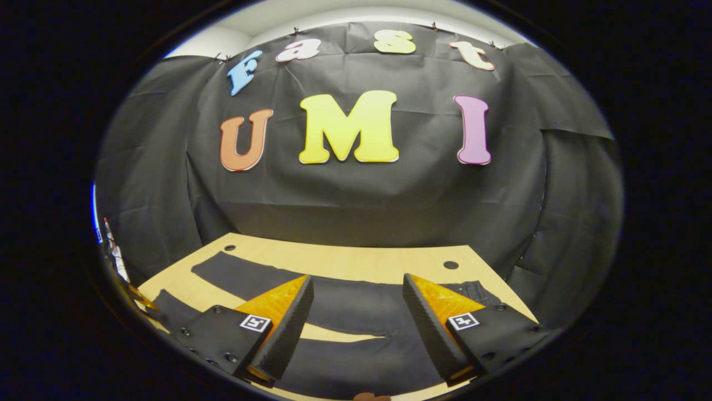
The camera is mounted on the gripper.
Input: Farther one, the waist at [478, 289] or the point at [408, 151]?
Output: The point at [408, 151].
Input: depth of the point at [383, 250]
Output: Approx. 66.7 cm.
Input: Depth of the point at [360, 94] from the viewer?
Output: Approx. 55.1 cm.
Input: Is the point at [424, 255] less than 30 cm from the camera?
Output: No.
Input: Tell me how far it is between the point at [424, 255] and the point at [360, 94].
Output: Approx. 72.2 cm.
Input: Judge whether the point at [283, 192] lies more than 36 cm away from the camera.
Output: Yes.
